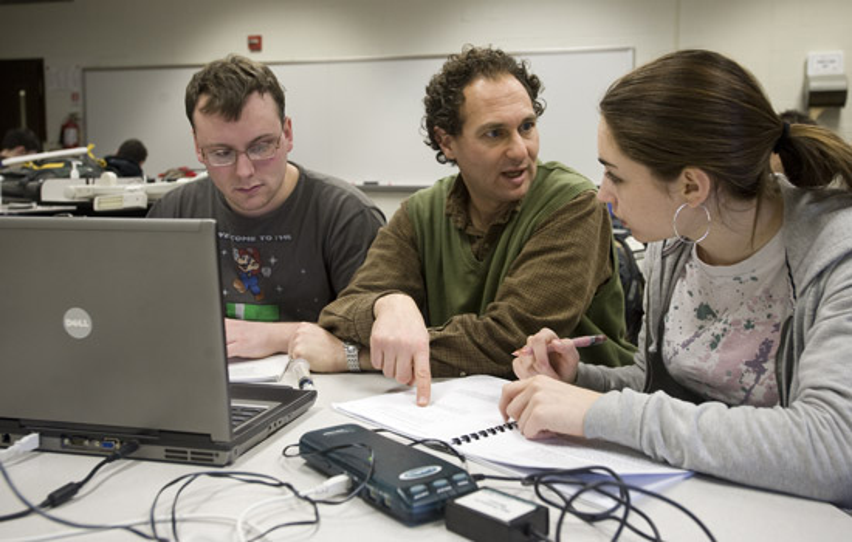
**Which lies at the greater depth: the man with glasses at column 267, row 208 or the spiral notebook at column 490, row 432?**
man with glasses

**From the camera's point of view, is the pen at column 575, row 341 or the eyeglasses at column 250, row 152 farther away?**
eyeglasses

**What's the span of the eyeglasses at column 250, row 152 along its longest direction (centimeters)? Leave out the unit.**
13

